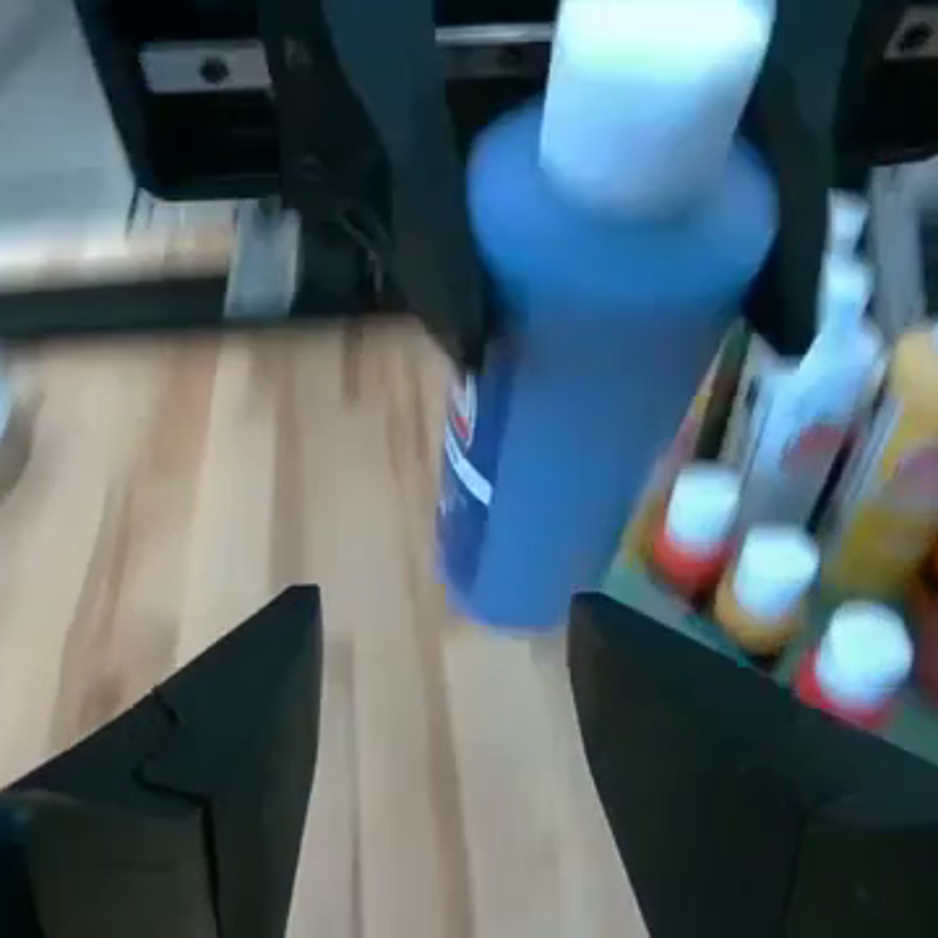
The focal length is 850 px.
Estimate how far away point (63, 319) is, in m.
0.630
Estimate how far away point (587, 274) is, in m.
0.121
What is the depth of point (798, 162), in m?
0.133
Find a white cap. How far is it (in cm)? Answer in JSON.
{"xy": [655, 66], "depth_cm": 10.5}
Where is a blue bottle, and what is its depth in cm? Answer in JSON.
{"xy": [618, 194], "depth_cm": 12.0}
